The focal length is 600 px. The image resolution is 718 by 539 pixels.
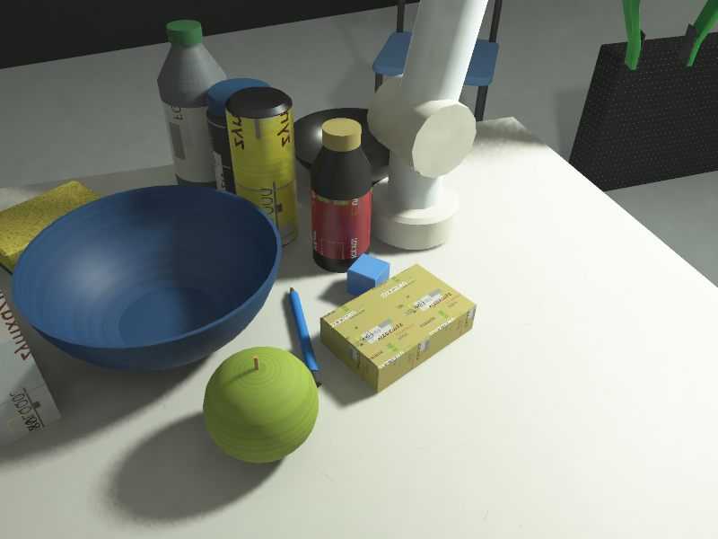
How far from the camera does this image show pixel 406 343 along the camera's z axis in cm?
41.9

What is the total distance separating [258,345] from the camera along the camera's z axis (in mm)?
451

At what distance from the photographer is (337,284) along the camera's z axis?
507mm

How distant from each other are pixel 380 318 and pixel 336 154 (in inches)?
5.11

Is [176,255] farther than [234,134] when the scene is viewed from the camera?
Yes

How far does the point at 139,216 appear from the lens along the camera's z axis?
19.45 inches

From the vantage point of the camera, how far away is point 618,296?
1.652 feet

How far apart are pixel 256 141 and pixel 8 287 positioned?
240 millimetres

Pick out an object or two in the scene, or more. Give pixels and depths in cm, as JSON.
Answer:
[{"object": "bowl", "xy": [149, 276], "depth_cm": 49.6}, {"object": "box", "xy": [397, 326], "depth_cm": 43.1}, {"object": "bottle", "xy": [188, 102], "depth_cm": 54.4}, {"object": "block", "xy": [366, 274], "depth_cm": 47.7}]

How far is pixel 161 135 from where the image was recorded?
270.1 centimetres

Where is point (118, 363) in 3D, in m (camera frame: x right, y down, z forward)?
(-0.150, 0.058, 0.371)

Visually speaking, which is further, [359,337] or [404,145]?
[404,145]

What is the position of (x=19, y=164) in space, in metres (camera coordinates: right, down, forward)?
(-1.406, -0.433, 2.473)

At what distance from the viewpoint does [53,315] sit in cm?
42.3

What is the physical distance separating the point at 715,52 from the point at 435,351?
2.26 meters

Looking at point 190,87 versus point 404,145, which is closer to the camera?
point 404,145

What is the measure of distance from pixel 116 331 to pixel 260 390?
0.565 ft

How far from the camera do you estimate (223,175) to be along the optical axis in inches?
21.81
